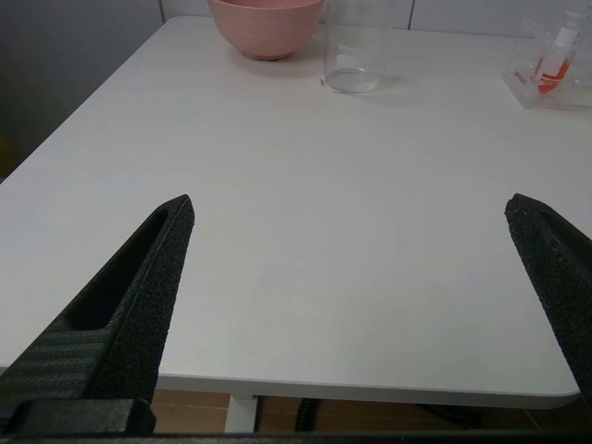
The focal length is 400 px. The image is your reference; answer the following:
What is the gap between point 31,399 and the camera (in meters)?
0.064

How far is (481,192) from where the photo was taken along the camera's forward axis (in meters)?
0.334

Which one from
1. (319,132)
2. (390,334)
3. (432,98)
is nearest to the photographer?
(390,334)

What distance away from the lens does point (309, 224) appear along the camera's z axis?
0.308m

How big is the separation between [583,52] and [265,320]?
1.586 ft

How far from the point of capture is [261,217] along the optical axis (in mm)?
312

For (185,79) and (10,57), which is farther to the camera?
(10,57)

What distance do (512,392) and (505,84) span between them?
15.75 inches

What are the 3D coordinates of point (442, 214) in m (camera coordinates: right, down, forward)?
(0.119, -0.006, 0.315)

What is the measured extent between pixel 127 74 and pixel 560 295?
51.0 centimetres

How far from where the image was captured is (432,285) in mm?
266

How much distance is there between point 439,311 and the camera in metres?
0.252

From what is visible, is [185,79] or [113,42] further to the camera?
[113,42]

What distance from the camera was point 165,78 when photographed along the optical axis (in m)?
0.477

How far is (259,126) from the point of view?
40.5 cm

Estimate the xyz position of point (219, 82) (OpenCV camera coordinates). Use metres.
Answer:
(-0.089, -0.163, 0.471)

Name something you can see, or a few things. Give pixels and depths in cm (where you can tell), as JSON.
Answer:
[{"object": "beaker", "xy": [356, 52]}, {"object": "red tube", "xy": [554, 58], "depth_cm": 42.9}]

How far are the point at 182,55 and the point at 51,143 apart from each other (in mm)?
215
